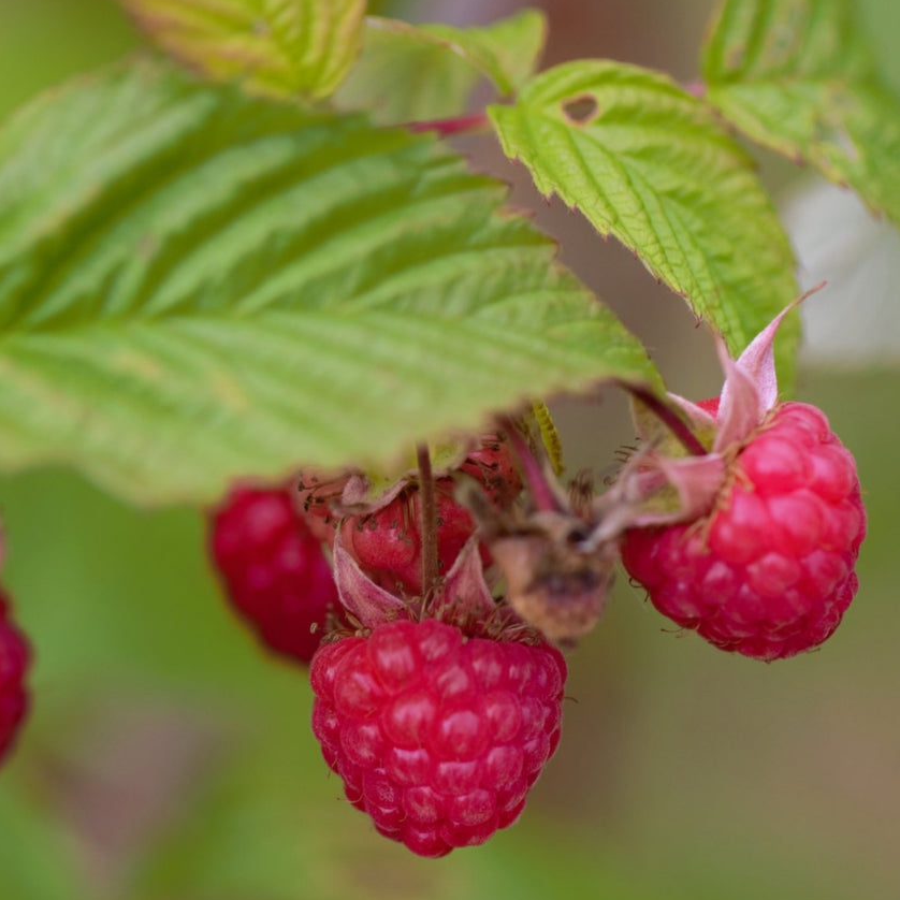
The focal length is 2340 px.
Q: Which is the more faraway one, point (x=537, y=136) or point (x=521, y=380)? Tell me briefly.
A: The farther one is point (x=537, y=136).
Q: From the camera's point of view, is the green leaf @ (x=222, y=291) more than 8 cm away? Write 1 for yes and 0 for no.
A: 1
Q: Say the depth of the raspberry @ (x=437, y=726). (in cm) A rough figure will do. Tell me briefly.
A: It's about 17 cm away.
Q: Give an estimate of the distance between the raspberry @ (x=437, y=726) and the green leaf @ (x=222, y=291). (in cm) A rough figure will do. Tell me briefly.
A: It's about 3 cm.
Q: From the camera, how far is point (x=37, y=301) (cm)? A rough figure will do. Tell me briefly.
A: Maybe 16 cm.
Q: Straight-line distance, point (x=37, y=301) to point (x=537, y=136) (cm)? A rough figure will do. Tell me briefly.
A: It's about 4 cm.
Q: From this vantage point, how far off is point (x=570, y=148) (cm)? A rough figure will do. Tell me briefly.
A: Estimated at 17 cm.
